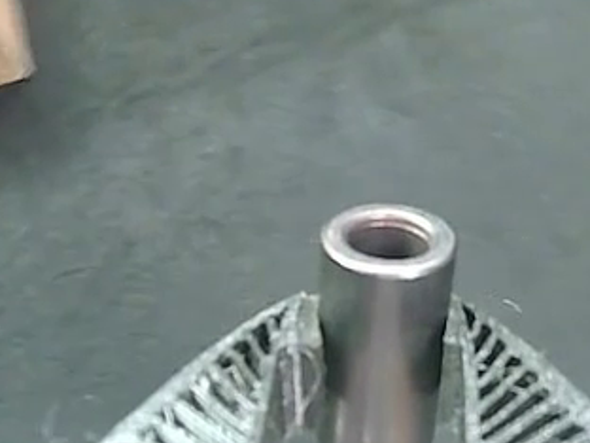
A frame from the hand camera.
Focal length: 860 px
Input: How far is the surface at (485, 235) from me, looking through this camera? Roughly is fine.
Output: Maybe 26 centimetres.
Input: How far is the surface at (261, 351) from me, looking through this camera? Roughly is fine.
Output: Maybe 12 centimetres.
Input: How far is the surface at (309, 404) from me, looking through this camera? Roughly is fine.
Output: Maybe 12 centimetres.
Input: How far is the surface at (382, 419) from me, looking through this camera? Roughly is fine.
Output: Maybe 12 centimetres.
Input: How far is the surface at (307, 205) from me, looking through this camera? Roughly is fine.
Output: Maybe 27 centimetres.
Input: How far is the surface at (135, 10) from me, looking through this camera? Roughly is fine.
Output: Maybe 30 centimetres.
